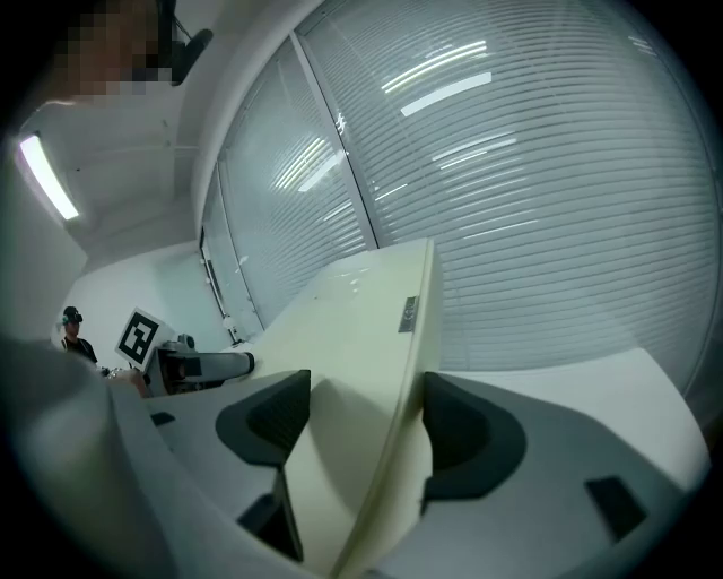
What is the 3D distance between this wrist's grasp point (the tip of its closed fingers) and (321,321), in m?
0.046

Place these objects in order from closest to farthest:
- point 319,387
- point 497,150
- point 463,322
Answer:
1. point 319,387
2. point 497,150
3. point 463,322

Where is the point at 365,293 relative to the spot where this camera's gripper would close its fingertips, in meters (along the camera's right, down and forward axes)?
(0.009, -0.049, 0.029)

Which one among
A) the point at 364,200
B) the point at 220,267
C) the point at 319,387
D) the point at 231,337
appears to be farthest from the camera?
the point at 231,337

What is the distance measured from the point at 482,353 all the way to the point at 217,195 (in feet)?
6.240

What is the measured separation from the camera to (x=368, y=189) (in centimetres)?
41.8

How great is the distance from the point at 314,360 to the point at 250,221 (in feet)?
3.287

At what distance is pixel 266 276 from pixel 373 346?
934mm

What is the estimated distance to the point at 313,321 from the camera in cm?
13.8

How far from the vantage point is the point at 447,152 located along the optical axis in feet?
0.939

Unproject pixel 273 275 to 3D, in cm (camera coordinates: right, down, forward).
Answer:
(-45.1, -6.5, 80.7)

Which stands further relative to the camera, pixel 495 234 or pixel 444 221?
pixel 444 221

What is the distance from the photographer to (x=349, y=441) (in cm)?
6.2

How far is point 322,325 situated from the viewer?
13.0 cm

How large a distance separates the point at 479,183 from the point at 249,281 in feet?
4.132

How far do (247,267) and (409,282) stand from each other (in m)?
1.157

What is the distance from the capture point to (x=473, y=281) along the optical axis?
13.64 inches

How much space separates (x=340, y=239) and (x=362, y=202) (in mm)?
141

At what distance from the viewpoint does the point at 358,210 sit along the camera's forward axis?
16.58 inches

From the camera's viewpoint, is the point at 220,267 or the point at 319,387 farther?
the point at 220,267

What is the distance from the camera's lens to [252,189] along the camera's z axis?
722mm

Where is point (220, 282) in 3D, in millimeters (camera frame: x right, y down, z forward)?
(-1593, -68, 1592)

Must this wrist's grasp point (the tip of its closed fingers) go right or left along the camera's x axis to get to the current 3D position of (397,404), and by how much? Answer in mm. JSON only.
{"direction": "right", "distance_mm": 22}

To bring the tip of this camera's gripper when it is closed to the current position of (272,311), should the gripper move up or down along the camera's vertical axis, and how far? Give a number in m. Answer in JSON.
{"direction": "down", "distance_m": 0.085}

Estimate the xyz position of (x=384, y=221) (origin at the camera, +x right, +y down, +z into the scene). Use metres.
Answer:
(0.056, -0.174, 0.424)

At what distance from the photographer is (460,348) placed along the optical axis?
0.408 meters

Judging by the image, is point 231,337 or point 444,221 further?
point 231,337
